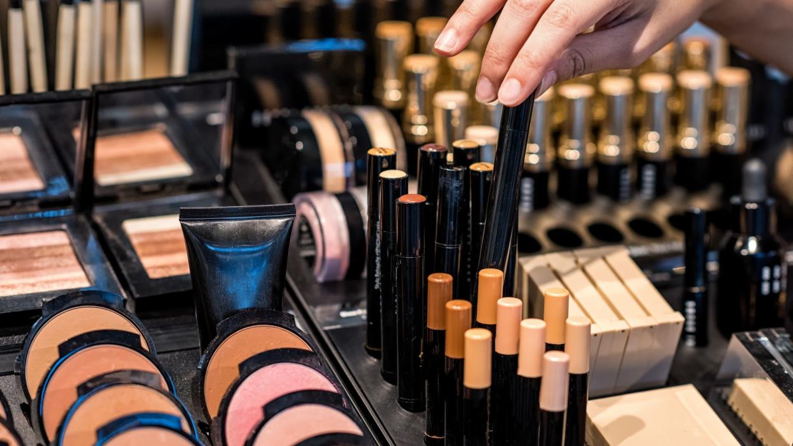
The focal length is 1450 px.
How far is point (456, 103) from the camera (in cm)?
87.2
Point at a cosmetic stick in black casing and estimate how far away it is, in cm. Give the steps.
Location: (410, 299)
Edge pixels: (410, 195), (410, 410)
Size in pixels = 410 - 195 = 215 px
True size ≈ 10.2 cm
Depth = focal length * true size / size in pixels = 1450 * 10.2 / 215 = 68.8 cm
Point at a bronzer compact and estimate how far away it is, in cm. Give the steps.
Location: (156, 174)
Edge pixels: (135, 307), (170, 79)
Size in pixels = sqrt((170 - 135)^2 + (307 - 79)^2) = 231 px
True size ≈ 13.6 cm
Depth = focal length * true size / size in pixels = 1450 * 13.6 / 231 = 85.4 cm
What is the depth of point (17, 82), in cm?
83.3
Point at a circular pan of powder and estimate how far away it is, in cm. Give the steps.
Location: (85, 370)
Edge pixels: (31, 411), (140, 348)
Size in pixels = sqrt((140 - 31)^2 + (411 - 348)^2) = 126 px
True size ≈ 5.6 cm
Depth = focal length * true size / size in pixels = 1450 * 5.6 / 126 = 64.4 cm
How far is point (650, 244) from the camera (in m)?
0.868
